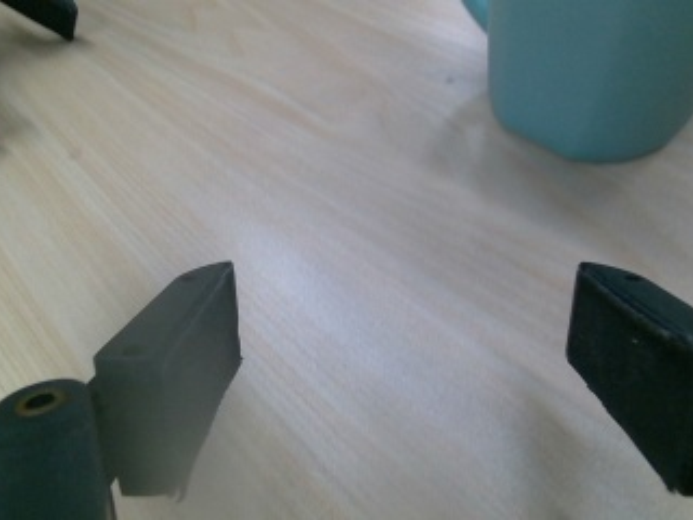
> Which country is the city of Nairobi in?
Nairobi is in Kenya.
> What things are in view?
A teal mug, dark gripper fingers, a light wood-grain surface and part of a dark object at the top left corner are in view.
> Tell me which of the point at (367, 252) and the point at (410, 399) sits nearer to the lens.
The point at (410, 399)
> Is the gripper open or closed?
The gripper is open, with a wide gap between its fingers.
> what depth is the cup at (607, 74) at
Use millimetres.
130 mm
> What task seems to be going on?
The gripper may be about to reach for the teal mug, but the photo doesn't make the task certain.
